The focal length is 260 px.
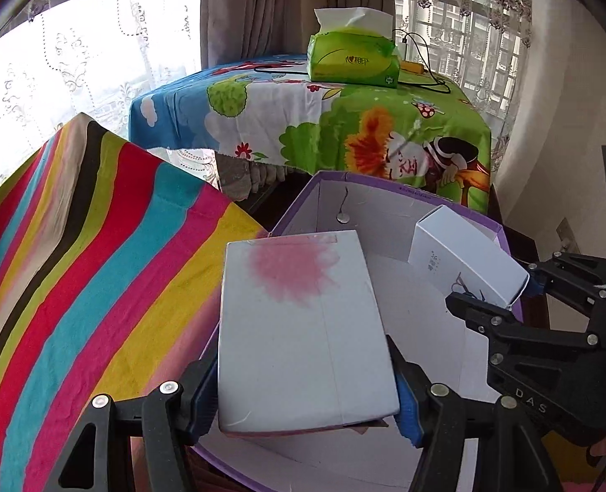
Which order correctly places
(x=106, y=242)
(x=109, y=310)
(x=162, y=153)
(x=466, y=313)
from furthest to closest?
(x=162, y=153), (x=106, y=242), (x=109, y=310), (x=466, y=313)

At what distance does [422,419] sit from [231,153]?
17.98 inches

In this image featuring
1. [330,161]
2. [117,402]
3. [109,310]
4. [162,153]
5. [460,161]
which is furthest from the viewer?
[162,153]

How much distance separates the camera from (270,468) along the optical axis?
0.141 m

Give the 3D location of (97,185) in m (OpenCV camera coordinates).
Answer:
(-0.281, -0.092, 0.262)

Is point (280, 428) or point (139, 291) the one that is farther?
point (139, 291)

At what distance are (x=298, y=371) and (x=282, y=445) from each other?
0.189 metres

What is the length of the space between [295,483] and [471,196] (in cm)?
35.8

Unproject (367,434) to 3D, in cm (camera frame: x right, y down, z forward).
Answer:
(6.5, 18.7, 19.9)

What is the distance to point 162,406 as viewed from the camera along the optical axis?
0.058 metres

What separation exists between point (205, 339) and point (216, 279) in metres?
0.054

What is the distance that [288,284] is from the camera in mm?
104

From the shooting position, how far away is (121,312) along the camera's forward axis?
187 mm

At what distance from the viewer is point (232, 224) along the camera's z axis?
25.3cm

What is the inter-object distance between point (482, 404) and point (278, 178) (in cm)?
118.8

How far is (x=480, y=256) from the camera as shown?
0.433 ft

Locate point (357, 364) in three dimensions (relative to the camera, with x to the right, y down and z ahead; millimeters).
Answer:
(20, 42, 82)

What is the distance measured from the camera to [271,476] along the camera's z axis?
0.409 feet

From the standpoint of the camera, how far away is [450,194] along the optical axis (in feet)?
1.022

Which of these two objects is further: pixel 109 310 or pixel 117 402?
pixel 109 310

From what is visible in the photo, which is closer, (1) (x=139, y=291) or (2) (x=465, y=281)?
(2) (x=465, y=281)

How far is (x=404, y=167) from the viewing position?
0.310 meters

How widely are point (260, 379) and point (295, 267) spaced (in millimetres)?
49
